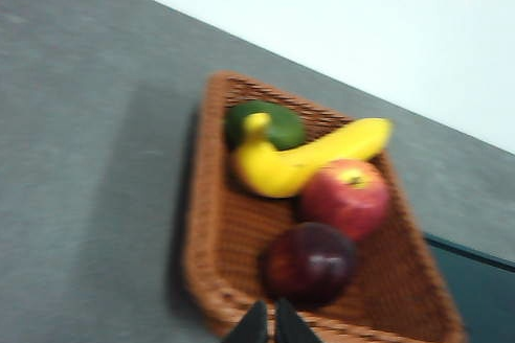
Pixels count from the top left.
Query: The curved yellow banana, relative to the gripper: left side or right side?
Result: right
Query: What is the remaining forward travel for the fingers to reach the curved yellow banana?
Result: 0.298 m
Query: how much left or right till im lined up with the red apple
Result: 0.056 m to the right
